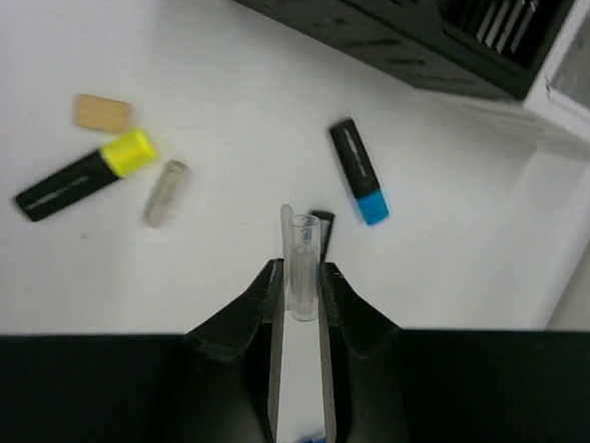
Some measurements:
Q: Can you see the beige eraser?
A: yes
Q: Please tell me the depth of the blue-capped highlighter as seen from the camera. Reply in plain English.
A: Maybe 35.9 cm.
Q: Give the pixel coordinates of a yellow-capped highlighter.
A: (79, 179)
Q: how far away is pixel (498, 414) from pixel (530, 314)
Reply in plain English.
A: Roughly 61.1 cm in a straight line.
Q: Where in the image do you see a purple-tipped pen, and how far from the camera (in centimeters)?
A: I can't see the purple-tipped pen here.
